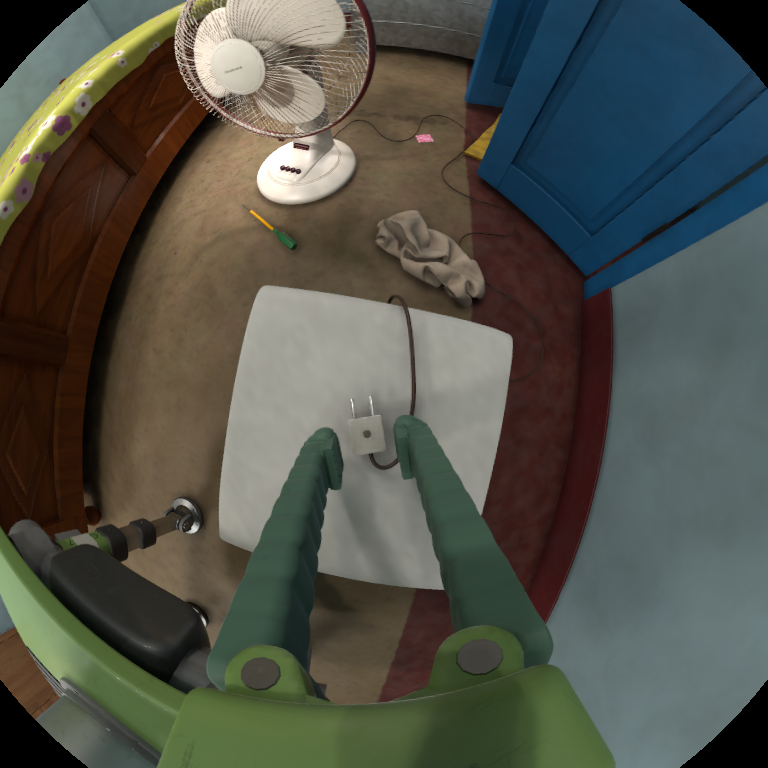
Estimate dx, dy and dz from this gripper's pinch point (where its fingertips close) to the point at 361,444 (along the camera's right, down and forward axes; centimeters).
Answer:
(-0.6, 0.0, 1.5)

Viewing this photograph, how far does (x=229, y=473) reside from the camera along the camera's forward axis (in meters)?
0.264

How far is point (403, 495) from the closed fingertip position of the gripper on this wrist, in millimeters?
81

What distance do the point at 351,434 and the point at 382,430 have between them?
2.6 cm

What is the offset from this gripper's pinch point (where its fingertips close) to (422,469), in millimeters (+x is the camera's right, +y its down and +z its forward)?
(32, -7, -84)

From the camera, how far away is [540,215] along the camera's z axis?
591mm

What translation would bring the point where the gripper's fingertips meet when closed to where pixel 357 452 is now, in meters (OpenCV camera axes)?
(-0.010, 0.007, 0.015)

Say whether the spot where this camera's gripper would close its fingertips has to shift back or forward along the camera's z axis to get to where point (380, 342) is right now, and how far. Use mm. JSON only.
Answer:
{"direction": "forward", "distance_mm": 49}

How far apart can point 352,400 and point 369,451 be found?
0.046 m

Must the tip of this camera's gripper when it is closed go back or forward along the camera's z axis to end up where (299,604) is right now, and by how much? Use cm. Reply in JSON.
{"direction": "back", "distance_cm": 15.5}

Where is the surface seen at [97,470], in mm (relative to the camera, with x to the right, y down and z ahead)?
(-886, 268, 562)

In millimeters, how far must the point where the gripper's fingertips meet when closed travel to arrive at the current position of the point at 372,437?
17

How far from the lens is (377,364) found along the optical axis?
27.8cm

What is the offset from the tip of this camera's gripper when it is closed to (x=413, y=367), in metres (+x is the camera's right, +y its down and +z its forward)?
(0.039, -0.065, 0.028)

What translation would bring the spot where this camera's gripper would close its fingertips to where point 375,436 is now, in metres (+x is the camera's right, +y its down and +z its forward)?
(0.005, -0.006, 0.016)

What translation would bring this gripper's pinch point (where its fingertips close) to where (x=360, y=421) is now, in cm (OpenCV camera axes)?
(-0.7, -1.9, 1.7)

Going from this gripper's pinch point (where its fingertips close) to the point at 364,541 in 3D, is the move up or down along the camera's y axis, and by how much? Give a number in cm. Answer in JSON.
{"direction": "down", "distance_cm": 10.5}

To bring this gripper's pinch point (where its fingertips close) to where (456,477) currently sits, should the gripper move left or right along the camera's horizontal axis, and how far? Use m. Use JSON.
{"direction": "right", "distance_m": 0.046}

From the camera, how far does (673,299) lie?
1.071 ft

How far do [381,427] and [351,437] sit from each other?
0.027 metres
